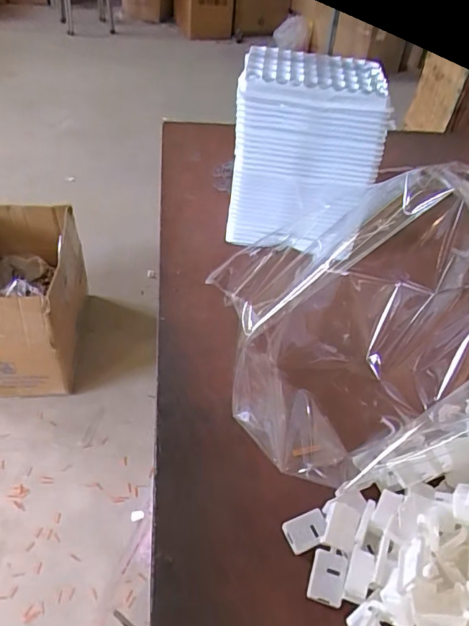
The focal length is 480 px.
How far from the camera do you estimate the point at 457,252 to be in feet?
1.196

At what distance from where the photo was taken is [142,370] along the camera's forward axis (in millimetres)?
1289

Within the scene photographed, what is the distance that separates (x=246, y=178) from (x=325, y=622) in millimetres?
351

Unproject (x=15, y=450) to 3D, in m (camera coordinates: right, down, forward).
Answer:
(-0.492, 0.308, 1.088)

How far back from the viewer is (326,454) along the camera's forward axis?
34.9cm

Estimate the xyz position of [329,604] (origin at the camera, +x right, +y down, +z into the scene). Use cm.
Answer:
(5.4, 16.5, 27.5)

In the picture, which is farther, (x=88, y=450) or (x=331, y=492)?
(x=88, y=450)

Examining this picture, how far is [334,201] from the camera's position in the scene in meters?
0.465

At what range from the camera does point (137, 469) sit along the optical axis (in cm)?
108.3

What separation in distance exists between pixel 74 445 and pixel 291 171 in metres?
0.897

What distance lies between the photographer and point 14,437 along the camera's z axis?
3.631ft

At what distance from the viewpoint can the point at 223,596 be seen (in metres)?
0.277

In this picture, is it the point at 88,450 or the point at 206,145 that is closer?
the point at 206,145

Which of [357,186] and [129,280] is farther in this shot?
[129,280]

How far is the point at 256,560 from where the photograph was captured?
0.961ft

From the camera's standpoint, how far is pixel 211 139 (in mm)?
666

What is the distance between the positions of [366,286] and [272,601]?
0.868 ft

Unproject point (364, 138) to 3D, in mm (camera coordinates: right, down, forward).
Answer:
(112, -151, 418)

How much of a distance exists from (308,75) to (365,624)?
1.259 ft

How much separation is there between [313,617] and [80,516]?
2.802ft

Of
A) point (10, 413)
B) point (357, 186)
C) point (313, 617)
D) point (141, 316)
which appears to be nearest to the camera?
point (313, 617)

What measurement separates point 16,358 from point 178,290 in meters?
0.772

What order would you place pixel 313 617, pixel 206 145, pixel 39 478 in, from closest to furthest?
pixel 313 617 < pixel 206 145 < pixel 39 478
